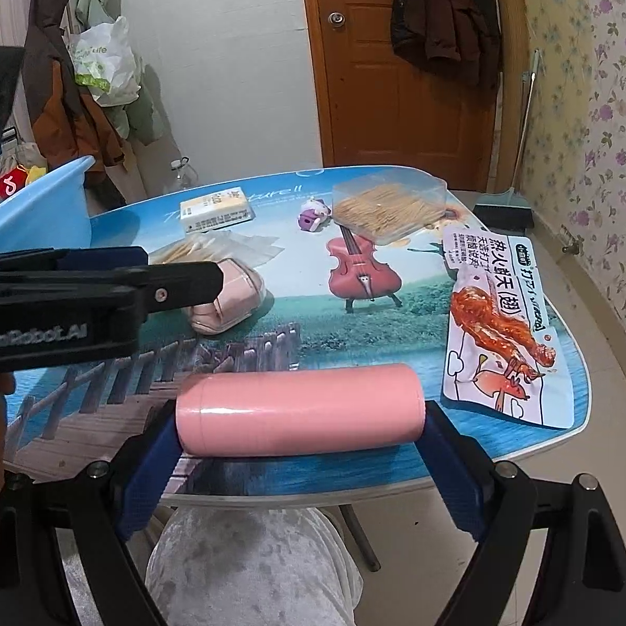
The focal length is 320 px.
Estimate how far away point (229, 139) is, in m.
1.411
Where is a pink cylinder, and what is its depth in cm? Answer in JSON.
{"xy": [356, 407], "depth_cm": 10.2}
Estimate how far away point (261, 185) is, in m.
0.354
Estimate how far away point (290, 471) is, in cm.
11.8
